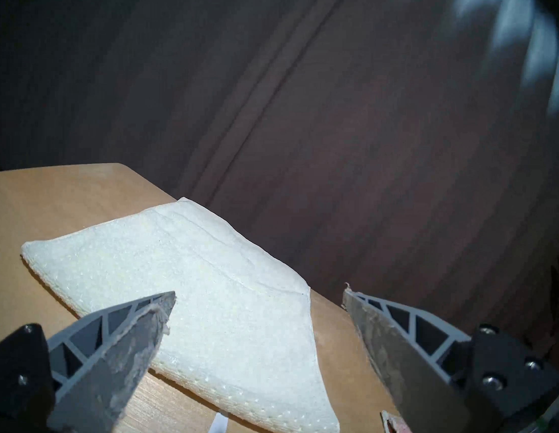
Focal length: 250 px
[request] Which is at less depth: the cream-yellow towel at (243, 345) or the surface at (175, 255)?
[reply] The cream-yellow towel at (243, 345) is closest.
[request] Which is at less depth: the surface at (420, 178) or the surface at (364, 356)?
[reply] The surface at (364, 356) is closest.
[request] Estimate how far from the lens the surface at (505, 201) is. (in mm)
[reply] It's about 959mm away.
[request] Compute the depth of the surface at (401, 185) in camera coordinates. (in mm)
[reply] It's 974mm away.
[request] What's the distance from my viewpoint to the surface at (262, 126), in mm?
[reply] Roughly 965mm from the viewpoint.
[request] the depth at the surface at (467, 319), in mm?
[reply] Roughly 1064mm.
